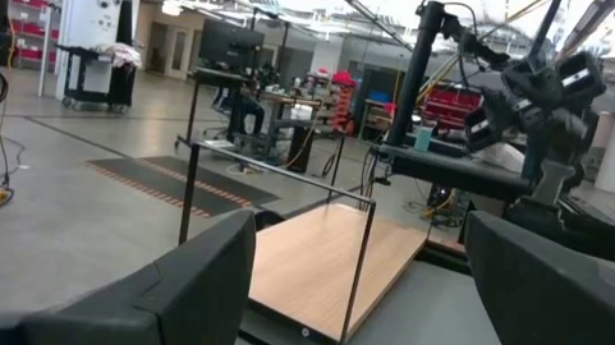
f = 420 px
1. How long would a straight line from the shelf seen at column 321, row 257 to the surface at column 90, row 137 be?
Around 335 centimetres.
2. is the shelf seen at column 321, row 257 further away than 40 centimetres from cam
(Y/N)
Y
3. Is the surface at column 93, row 206 farther from the camera than the surface at column 90, row 137, or is it the other way around?
The surface at column 90, row 137 is further.
4. Give me the depth of the surface at column 287, row 13.
Around 454 centimetres.
5. From the surface at column 93, row 206, how far is the surface at column 466, row 285?
About 214 centimetres.
